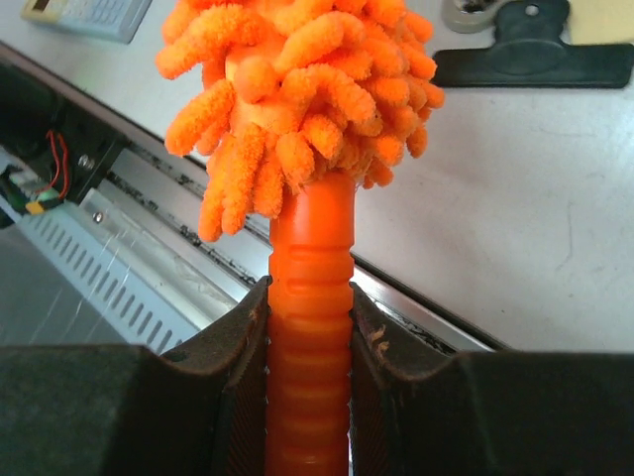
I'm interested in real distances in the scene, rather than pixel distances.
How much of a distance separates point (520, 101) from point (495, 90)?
15mm

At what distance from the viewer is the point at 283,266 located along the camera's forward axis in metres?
0.108

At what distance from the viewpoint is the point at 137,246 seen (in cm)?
28.6

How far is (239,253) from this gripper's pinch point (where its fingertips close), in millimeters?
117

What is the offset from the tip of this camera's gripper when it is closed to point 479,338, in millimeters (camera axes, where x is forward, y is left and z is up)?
(48, -84, -31)

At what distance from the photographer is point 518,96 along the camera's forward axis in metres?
0.219

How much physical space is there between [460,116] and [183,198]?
19.4cm

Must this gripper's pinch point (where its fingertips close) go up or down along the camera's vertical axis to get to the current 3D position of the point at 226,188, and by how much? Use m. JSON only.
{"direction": "up", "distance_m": 0.031}

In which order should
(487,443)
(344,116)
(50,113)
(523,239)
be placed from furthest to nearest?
(50,113) > (523,239) > (344,116) > (487,443)

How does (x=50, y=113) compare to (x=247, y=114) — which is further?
(x=50, y=113)

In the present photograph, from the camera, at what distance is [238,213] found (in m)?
0.097

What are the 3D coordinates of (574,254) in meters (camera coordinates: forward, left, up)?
(0.191, -0.126, -0.006)

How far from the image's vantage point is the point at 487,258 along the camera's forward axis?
0.204 metres

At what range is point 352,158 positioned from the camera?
0.103m

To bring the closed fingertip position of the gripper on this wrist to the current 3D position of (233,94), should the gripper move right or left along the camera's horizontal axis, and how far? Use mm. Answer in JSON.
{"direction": "left", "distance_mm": 19}

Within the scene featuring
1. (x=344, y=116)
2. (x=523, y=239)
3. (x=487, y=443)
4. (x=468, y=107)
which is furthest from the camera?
(x=468, y=107)

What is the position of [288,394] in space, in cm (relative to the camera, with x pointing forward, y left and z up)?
(10.3, 0.7, -4.0)

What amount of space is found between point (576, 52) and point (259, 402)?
23.3cm

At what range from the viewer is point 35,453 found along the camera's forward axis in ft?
0.097

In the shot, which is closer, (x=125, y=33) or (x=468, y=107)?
(x=468, y=107)

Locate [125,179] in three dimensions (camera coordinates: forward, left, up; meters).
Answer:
(0.312, 0.152, 0.050)

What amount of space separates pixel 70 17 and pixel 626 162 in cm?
46.0

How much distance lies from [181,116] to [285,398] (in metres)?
0.078

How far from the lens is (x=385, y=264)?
0.222m

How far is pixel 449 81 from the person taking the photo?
9.03 inches

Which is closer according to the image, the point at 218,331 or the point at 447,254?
the point at 218,331

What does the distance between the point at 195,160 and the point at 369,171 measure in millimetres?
209
